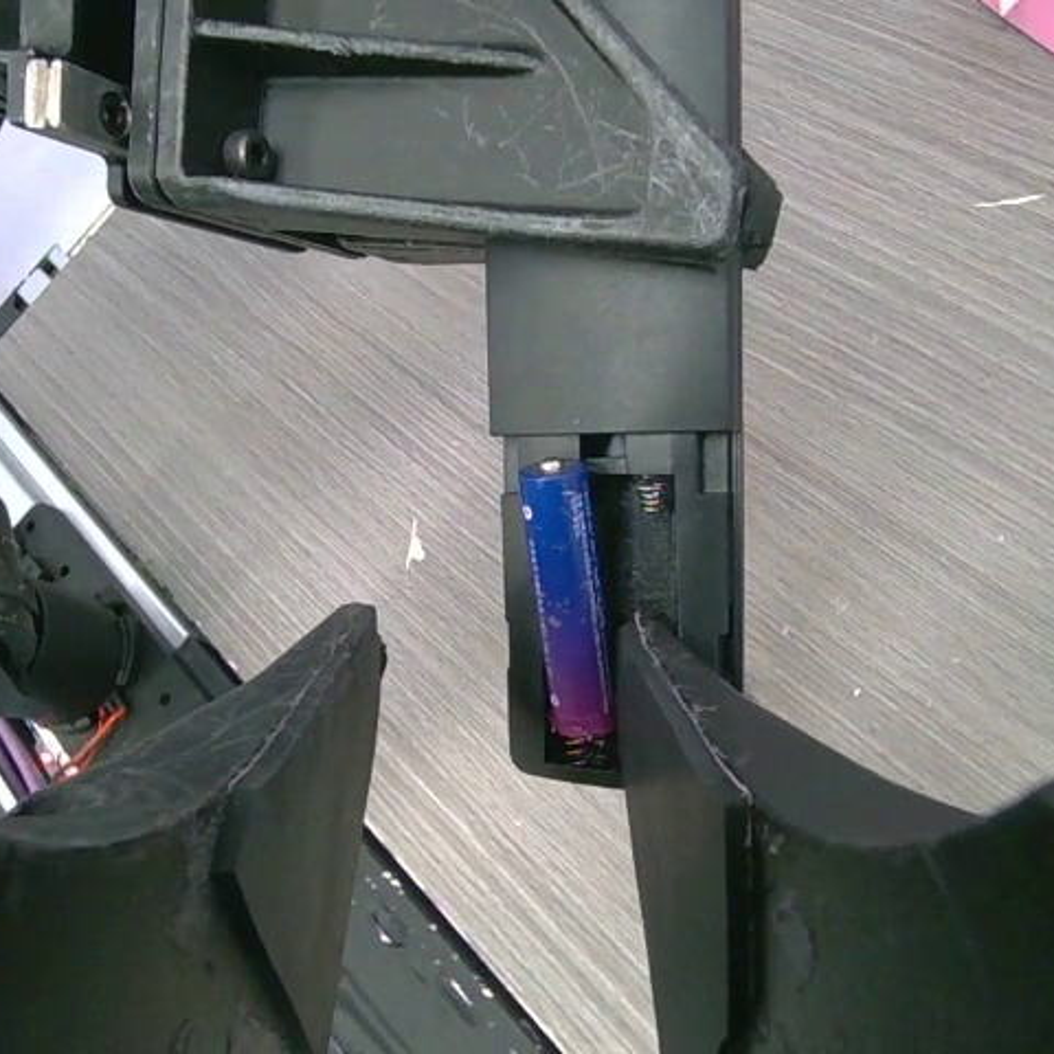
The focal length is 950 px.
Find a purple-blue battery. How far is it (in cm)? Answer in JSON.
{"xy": [558, 506], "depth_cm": 14.1}
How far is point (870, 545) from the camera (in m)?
0.367
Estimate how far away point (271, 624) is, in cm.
44.8
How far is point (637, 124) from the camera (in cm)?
12.6
